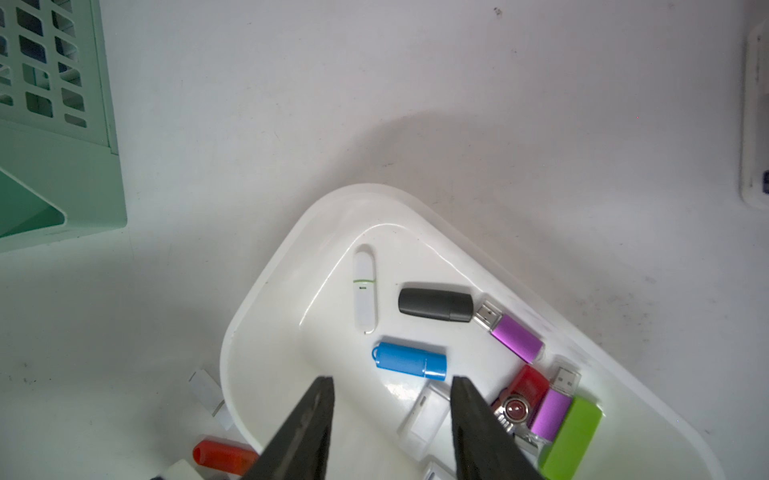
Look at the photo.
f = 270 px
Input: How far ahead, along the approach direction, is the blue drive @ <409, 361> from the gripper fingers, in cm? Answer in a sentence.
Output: For the fingertips to be even with the blue drive @ <409, 361>, the arm must advance 7.5 centimetres.
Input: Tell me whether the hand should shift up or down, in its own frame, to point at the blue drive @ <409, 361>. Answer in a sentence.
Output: In the end effector's frame, pointing straight at the blue drive @ <409, 361> requires the gripper to move down.
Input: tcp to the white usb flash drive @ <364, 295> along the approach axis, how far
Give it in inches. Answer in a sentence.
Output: The gripper's remaining advance to be level with the white usb flash drive @ <364, 295> is 4.1 inches.
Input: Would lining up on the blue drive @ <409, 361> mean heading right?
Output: Yes
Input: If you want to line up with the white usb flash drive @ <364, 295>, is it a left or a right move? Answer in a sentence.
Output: To bring the tool in line with the white usb flash drive @ <364, 295>, nudge it left.
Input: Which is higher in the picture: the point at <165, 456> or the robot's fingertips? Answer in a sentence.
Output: In the picture, the robot's fingertips appear higher than the point at <165, 456>.
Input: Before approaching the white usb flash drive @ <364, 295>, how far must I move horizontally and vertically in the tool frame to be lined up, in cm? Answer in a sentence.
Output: The in-plane displacement from the gripper axis to the white usb flash drive @ <364, 295> amounts to 1.6 centimetres to the left and 4.1 centimetres down.
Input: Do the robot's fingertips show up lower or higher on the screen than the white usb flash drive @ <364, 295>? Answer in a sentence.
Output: In the photo, the robot's fingertips appear lower than the white usb flash drive @ <364, 295>.
